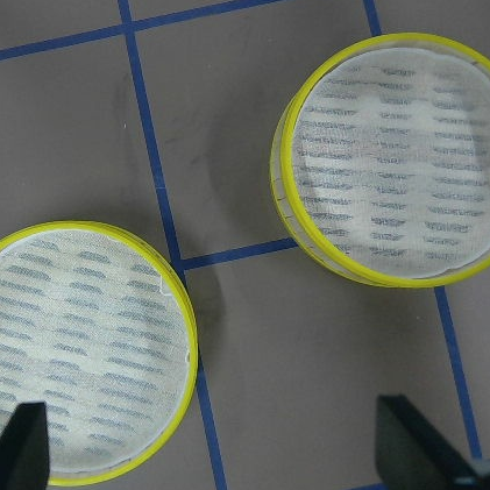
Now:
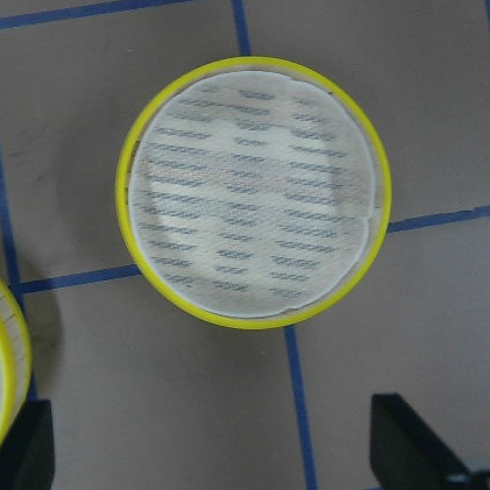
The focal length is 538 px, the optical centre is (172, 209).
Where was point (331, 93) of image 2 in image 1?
[474, 63]
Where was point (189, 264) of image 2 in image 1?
[346, 233]
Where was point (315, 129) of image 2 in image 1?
[457, 101]
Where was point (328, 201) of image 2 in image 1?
[475, 168]
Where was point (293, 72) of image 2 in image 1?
[435, 46]
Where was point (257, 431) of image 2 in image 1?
[419, 397]
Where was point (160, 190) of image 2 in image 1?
[313, 164]
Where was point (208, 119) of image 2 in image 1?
[355, 96]
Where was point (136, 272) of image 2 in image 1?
[291, 245]
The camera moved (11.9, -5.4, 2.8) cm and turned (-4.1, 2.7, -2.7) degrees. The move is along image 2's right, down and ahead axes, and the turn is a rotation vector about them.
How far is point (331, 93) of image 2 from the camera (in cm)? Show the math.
Same point in image 1: (474, 63)
Lens distortion: small
Corrected for the turn = (474, 63) rotated by (4.1, -2.7, 2.7) degrees = (455, 39)
Shift in x = 455 - 331 = 124 px
Pixels from centre = 455 - 172 = 283 px
Depth = (focal length * move right - pixels from centre * move ahead) / shift = (538 * 11.9 - 283 * 2.8) / 124 = (6402.2 - 792.4) / 124 = 5609.8 / 124 = 45.2 cm
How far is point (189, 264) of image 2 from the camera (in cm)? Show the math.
Same point in image 1: (346, 233)
Lens distortion: small
Corrected for the turn = (346, 233) rotated by (4.1, -2.7, 2.7) degrees = (318, 202)
Shift in x = 318 - 189 = 129 px
Pixels from centre = 318 - 172 = 146 px
Depth = (focal length * move right - pixels from centre * move ahead) / shift = (538 * 11.9 - 146 * 2.8) / 129 = (6402.2 - 408.8) / 129 = 5993.4 / 129 = 46.5 cm
